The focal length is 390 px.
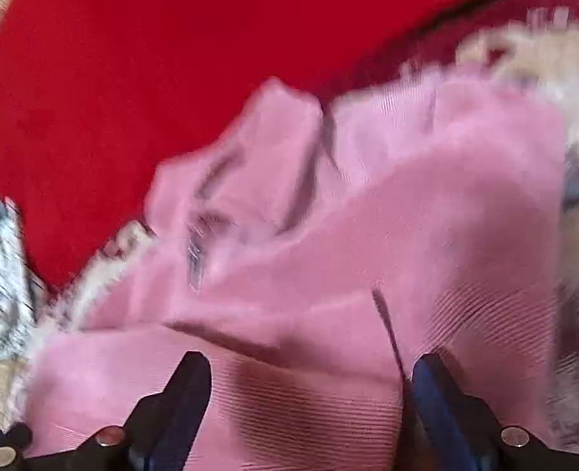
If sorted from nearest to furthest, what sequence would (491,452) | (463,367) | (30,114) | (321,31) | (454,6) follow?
(491,452) → (463,367) → (454,6) → (321,31) → (30,114)

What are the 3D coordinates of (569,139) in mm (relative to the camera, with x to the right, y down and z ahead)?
(132, -47, 148)

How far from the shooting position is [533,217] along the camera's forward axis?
11.5 centimetres

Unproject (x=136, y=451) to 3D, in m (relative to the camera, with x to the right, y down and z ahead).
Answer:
(-0.034, 0.046, 0.071)

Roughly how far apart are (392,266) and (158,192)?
0.24 meters

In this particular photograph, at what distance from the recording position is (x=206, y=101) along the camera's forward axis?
1.410ft

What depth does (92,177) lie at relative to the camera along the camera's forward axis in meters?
0.57

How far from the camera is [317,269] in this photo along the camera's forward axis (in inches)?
6.92

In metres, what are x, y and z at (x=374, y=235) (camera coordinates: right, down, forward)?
(0.036, 0.000, 0.164)

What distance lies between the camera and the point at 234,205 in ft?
0.70

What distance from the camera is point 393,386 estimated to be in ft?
0.42

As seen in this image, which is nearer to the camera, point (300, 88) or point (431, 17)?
point (431, 17)

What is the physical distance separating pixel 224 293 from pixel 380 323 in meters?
0.09

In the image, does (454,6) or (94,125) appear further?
(94,125)

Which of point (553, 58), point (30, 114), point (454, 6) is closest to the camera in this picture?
point (553, 58)

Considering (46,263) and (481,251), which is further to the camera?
(46,263)

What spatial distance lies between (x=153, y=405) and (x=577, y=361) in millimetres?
135

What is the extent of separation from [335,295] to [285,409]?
0.06 m

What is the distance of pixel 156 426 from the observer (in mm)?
80

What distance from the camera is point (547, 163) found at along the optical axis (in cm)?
12.7

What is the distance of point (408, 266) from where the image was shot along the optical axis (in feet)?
0.48

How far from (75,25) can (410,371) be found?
629mm

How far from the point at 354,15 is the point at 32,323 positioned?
83.3 cm
